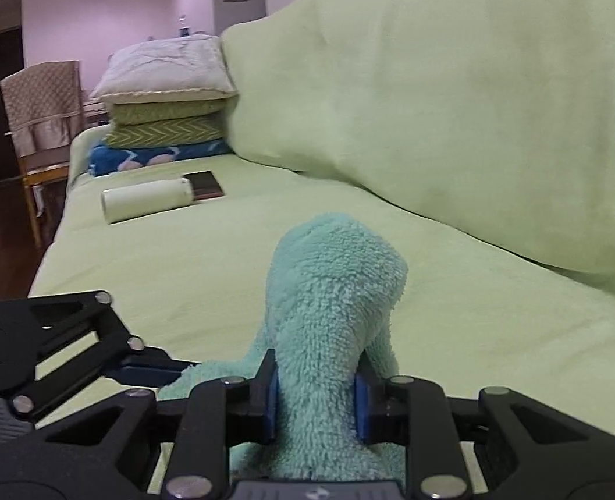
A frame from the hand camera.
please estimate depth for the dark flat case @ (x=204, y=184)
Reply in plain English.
The depth at the dark flat case @ (x=204, y=184) is 37.9 inches.
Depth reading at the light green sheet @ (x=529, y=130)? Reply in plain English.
The distance from the camera to the light green sheet @ (x=529, y=130) comes out to 16.0 inches.
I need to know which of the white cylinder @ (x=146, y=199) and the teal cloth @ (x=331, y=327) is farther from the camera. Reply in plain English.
In this photo, of the white cylinder @ (x=146, y=199) and the teal cloth @ (x=331, y=327), the more distant one is the white cylinder.
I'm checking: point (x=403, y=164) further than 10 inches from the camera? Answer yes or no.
Yes.
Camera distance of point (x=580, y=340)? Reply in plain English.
The z-distance from the camera to point (x=580, y=340) is 11.8 inches.
